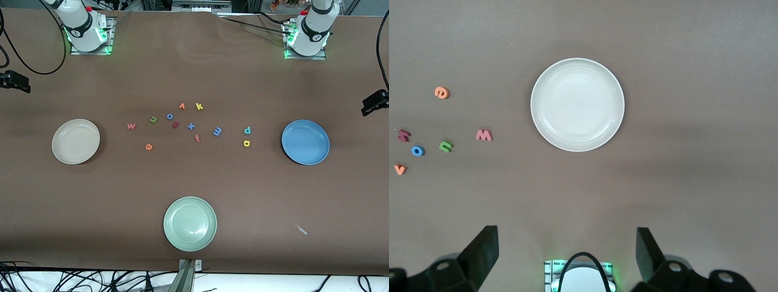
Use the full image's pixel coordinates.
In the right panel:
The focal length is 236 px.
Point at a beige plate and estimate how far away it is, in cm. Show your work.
Position in the image: (576, 104)
Endpoints: (530, 105), (624, 105)
Size in the image = 624 - 530 = 94 px
True size: about 19.9 cm
Distance = focal length * true size / size in the image = 236 * 19.9 / 94 = 50.0 cm
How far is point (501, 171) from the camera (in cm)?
57.8
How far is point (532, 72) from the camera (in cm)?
49.9
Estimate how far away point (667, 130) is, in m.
0.54
